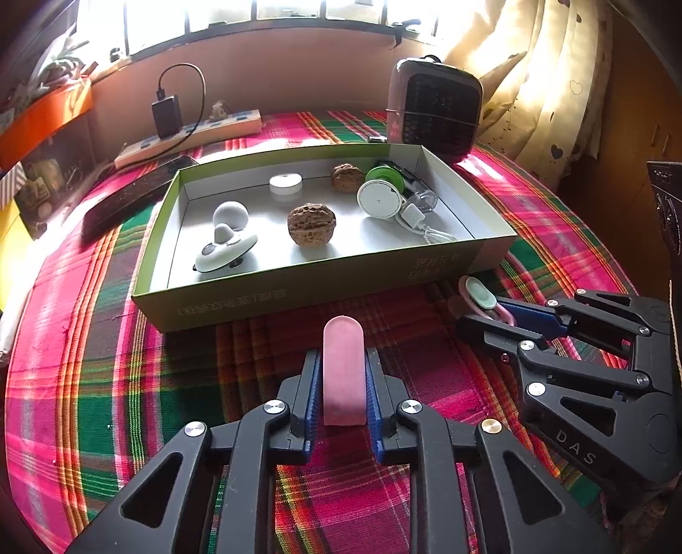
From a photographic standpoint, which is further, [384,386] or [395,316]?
[395,316]

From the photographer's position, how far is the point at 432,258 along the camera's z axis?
0.14 meters

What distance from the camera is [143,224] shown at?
0.19 m

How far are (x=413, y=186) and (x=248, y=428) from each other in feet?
0.68

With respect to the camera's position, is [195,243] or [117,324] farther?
[195,243]

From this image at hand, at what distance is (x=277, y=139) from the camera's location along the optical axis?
0.32 metres

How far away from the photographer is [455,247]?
141mm

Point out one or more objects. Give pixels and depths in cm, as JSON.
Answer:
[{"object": "white gadget", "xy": [226, 243], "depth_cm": 14.3}, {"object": "green-and-white spool", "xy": [380, 196], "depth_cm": 18.7}, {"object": "mint-green insert", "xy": [481, 292], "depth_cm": 13.4}, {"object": "white disc", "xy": [286, 184], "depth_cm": 19.4}, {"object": "green open box", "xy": [299, 292], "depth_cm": 13.3}, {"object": "power strip", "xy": [194, 140], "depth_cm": 30.5}]

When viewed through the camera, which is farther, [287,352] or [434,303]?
[434,303]

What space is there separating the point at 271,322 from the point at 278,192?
0.363 ft

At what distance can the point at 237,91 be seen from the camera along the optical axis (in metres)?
0.39

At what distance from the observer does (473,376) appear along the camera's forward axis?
0.415ft

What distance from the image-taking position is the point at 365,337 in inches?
5.47

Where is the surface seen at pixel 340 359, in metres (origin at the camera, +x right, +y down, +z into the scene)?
(0.000, 0.029, 0.107)

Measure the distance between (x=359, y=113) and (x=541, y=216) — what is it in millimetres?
386

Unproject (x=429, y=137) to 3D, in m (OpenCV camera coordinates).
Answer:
(0.105, -0.181, 0.263)

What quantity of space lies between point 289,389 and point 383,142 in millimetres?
332

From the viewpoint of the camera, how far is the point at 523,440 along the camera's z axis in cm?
10.1
